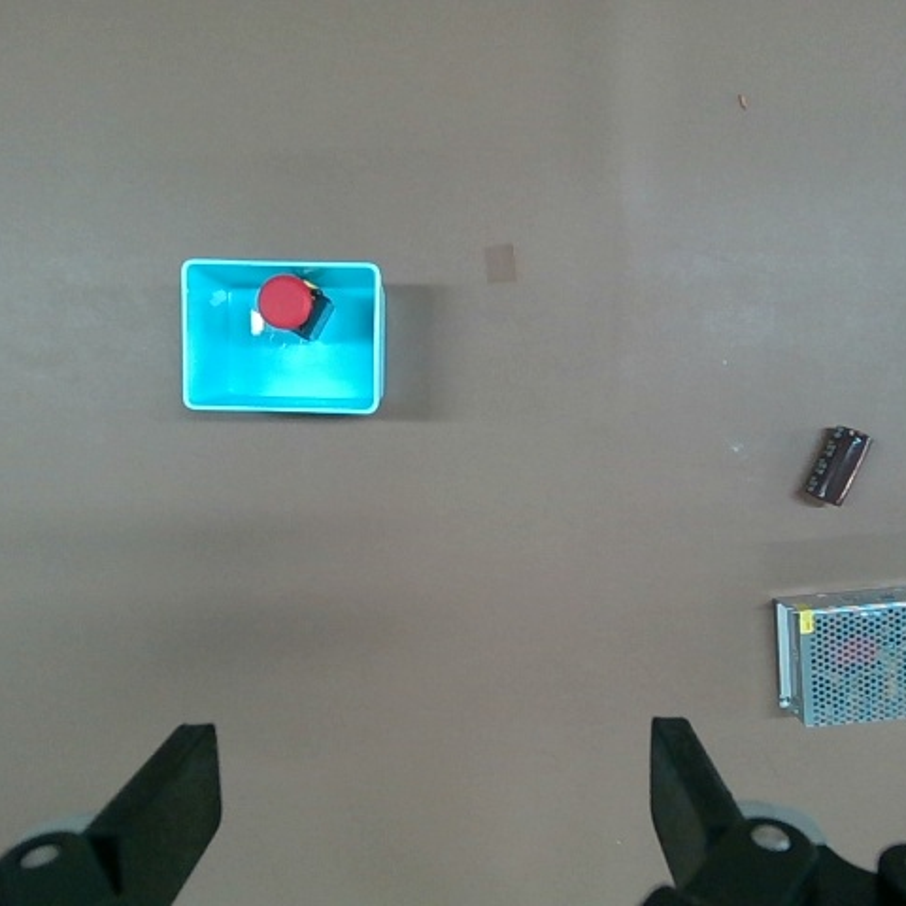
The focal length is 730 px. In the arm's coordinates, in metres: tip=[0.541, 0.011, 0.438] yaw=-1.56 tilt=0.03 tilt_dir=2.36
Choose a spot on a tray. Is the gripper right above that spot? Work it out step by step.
Tray: pixel (284, 406)
Where the gripper would land: (485, 477)
Gap right in the picture ≈ -0.147 m
Gap up in the picture ≈ 0.063 m
Picture right, in the arm's axes = (cos(yaw), sin(yaw)) = (cos(-1.56), sin(-1.56)) = (0.011, -1.000)
Picture up, in the arm's axes = (-sin(yaw), cos(yaw)) = (1.000, 0.011)
Move = gap right × picture right + gap up × picture up = -0.147 × (0.011, -1.000) + 0.063 × (1.000, 0.011) = (0.061, 0.148) m
Target = tip + move = (0.541, 0.011) + (0.061, 0.148) = (0.602, 0.159) m
Distance to move = √(0.061² + 0.148²) = 0.160 m
Lined up (within 0.02 m)? 0.160 ≥ 0.02, so no
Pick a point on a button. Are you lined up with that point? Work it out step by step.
Button: pixel (287, 302)
Where the gripper would land: (485, 477)
Gap right in the picture ≈ -0.138 m
Gap up in the picture ≈ 0.137 m
Picture right, in the arm's axes = (cos(yaw), sin(yaw)) = (cos(-1.56), sin(-1.56)) = (0.011, -1.000)
Picture up, in the arm's axes = (-sin(yaw), cos(yaw)) = (1.000, 0.011)
Move = gap right × picture right + gap up × picture up = -0.138 × (0.011, -1.000) + 0.137 × (1.000, 0.011) = (0.135, 0.140) m
Target = tip + move = (0.541, 0.011) + (0.135, 0.140) = (0.676, 0.151) m
Distance to move = √(0.135² + 0.140²) = 0.194 m
Lined up (within 0.02 m)? 0.194 ≥ 0.02, so no
